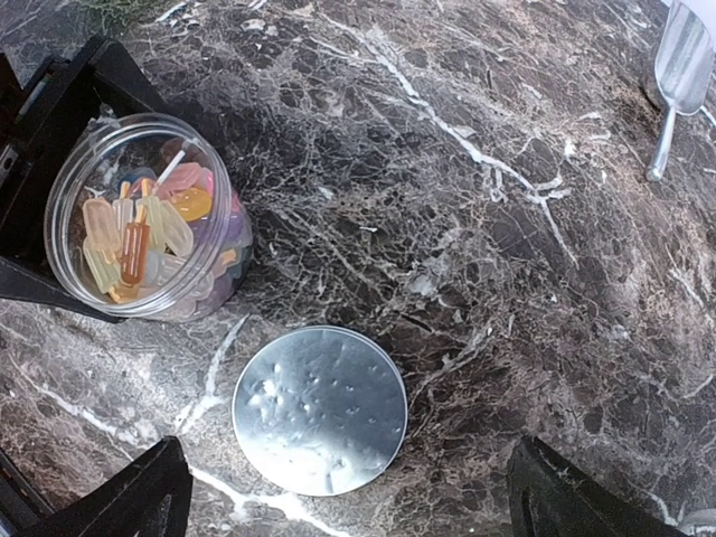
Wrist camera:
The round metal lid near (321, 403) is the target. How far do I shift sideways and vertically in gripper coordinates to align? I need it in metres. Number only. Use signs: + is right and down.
[-0.012, 0.041]
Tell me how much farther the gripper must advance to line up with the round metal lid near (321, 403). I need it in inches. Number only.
2.5
